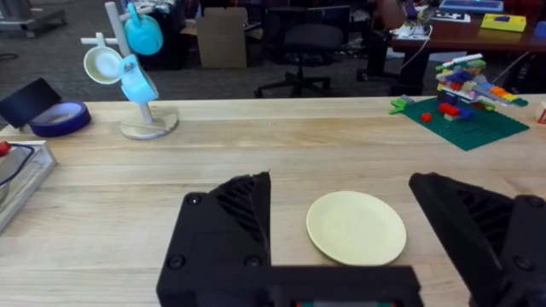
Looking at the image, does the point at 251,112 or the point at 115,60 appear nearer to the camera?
the point at 115,60

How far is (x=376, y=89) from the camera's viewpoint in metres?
2.750

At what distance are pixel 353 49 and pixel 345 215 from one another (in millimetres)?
3530

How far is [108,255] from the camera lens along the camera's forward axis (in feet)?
1.154

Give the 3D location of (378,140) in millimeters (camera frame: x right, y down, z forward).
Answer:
(184, -28, 529)

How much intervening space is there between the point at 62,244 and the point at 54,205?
7.8 cm

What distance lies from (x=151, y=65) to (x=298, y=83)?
1656mm

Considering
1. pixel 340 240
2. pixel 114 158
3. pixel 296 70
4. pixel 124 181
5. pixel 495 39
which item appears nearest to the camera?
pixel 340 240

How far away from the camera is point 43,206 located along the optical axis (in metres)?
0.415

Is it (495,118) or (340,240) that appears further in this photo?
(495,118)

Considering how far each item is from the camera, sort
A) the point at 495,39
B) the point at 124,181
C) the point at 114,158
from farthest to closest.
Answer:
the point at 495,39
the point at 114,158
the point at 124,181

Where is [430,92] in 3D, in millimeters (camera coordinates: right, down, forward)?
(1395, -560, 2711)

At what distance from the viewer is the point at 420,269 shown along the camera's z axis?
331 millimetres

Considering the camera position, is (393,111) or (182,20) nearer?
(393,111)

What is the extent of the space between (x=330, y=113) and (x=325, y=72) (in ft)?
8.715

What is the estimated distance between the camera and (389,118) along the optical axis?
0.590 meters

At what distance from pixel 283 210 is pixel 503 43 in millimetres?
1440

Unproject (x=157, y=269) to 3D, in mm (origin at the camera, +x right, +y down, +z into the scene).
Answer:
(-122, 122, 335)

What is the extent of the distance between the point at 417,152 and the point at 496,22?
4.644 ft

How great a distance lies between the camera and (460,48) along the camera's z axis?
1.345 meters

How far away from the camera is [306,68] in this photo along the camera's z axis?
321.5cm

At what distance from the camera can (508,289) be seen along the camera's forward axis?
10.1cm

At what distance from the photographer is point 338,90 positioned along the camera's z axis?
9.049 ft
